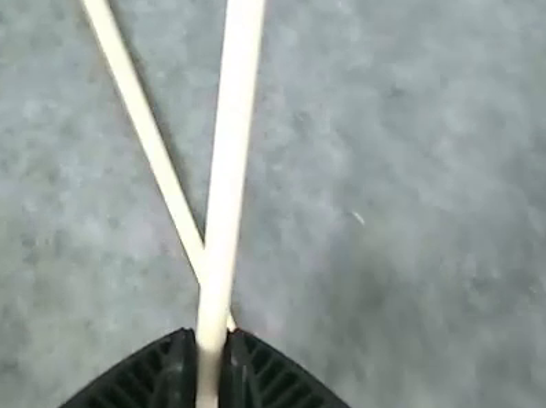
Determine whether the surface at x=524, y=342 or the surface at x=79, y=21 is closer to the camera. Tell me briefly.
The surface at x=79, y=21 is in front.

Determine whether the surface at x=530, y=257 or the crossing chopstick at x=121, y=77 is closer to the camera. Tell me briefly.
The crossing chopstick at x=121, y=77 is in front.

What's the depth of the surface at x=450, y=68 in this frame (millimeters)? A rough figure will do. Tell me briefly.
The camera is 190 mm from the surface at x=450, y=68.

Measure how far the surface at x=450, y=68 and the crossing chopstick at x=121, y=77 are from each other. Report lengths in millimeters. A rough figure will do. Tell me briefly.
Straight line: 96 mm.

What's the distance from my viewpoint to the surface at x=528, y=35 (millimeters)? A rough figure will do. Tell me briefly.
About 192 mm from the camera.

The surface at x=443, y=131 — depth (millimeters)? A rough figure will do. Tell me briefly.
193 mm from the camera.

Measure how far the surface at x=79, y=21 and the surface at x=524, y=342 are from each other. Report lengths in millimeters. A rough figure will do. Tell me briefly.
Straight line: 174 mm.

